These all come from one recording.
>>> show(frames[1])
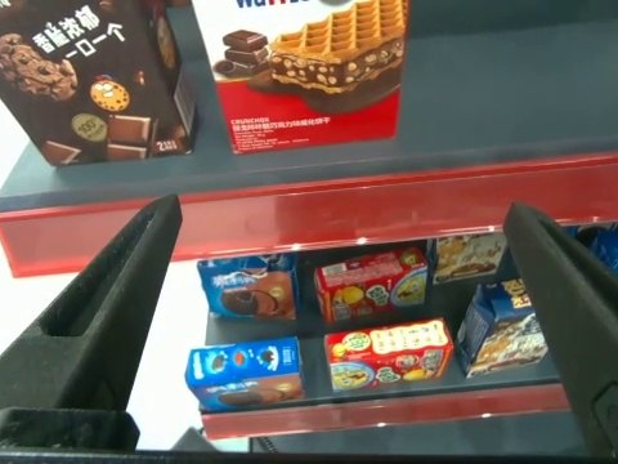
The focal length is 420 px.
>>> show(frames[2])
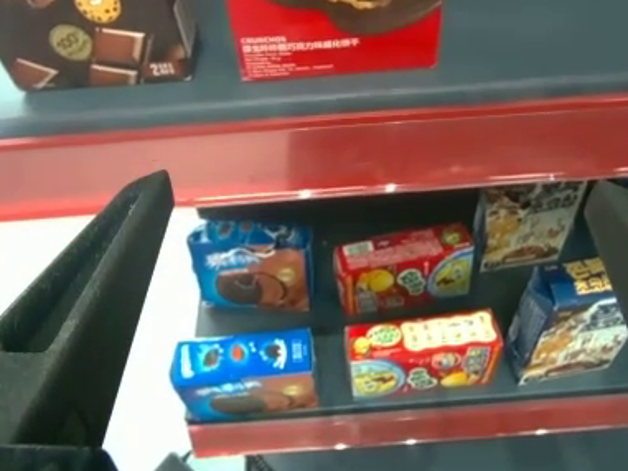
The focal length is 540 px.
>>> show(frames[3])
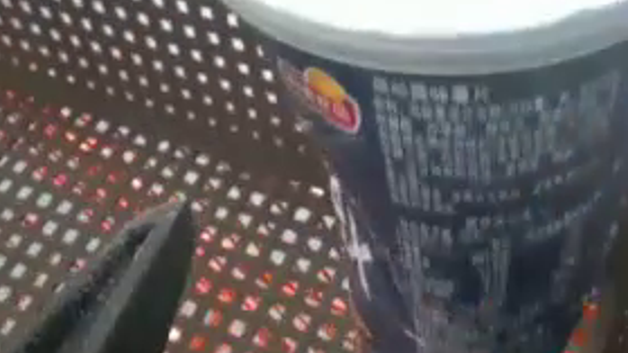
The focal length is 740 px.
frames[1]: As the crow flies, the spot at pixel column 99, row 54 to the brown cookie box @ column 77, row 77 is 0.7 inches.
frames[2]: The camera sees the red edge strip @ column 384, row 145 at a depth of 8.9 inches.
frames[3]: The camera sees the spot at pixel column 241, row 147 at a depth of 13.3 inches.
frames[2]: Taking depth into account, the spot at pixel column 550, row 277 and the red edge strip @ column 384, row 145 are 10.6 inches apart.
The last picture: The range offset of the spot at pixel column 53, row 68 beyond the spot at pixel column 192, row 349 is 2.9 inches.
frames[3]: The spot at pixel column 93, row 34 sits 13.5 inches from the camera.
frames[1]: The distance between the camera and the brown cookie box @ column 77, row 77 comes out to 7.4 inches.
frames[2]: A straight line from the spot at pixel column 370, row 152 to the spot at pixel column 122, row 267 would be 5.7 inches long.
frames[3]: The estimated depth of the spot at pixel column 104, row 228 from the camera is 13.2 inches.
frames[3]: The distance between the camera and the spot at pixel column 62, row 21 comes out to 13.6 inches.
